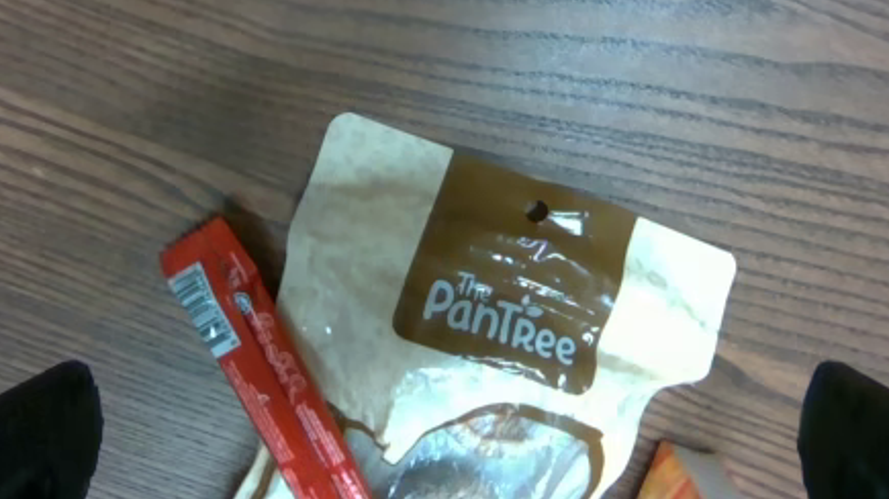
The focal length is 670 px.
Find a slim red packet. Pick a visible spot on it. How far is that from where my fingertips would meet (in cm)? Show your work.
Where the fingertips would meet: at (432, 400), depth ≈ 9.5 cm
Slim red packet: at (217, 287), depth ≈ 22.7 cm
Forward = object depth − fingertip depth = 22.7 − 9.5 = 13.2 cm
Right of the fingertips ≈ -7.5 cm
Down from the fingertips ≈ 0.8 cm
Distance = √(forward² + right² + down²) = √(13.2² + (-7.5)² + 0.8²) = 15.2 cm
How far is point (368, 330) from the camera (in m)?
0.22
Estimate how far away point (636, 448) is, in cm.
25.6
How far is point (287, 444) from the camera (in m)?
0.23
